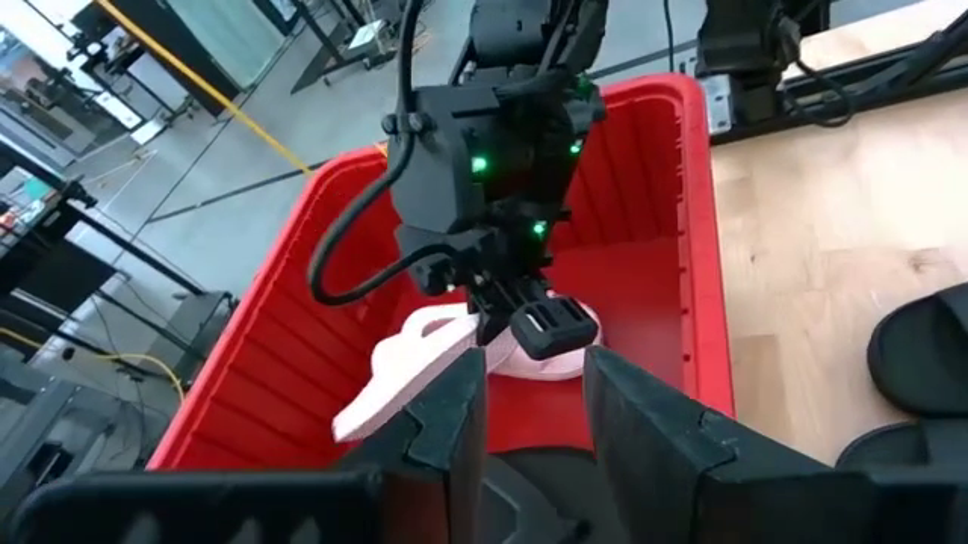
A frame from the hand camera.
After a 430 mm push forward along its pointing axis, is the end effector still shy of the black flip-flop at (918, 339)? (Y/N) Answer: N
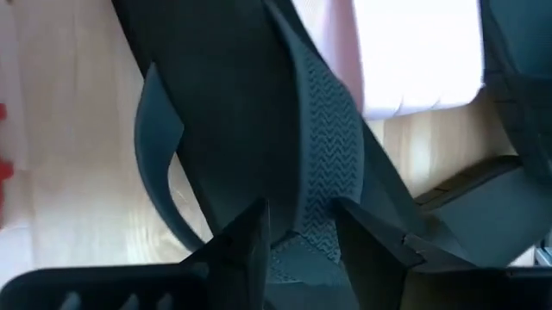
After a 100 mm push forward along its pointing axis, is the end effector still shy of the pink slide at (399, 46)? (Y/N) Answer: N
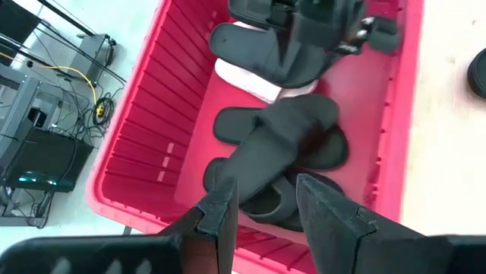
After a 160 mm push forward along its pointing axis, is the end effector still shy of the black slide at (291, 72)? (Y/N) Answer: Y
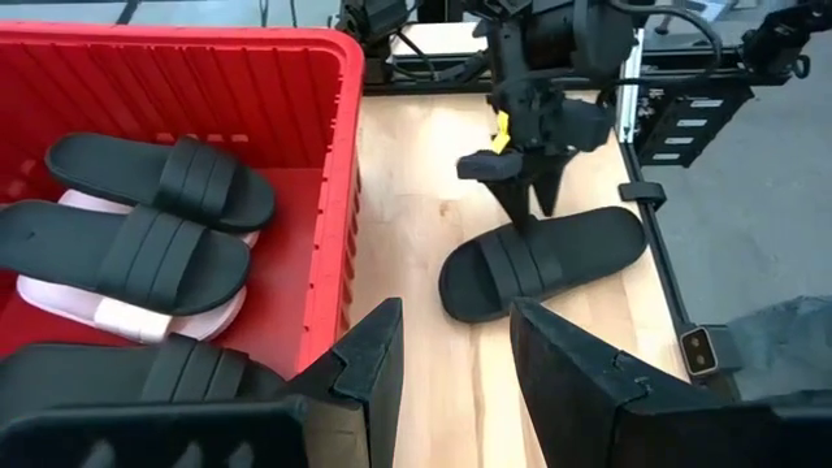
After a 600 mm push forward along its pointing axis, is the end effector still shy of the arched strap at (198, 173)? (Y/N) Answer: N
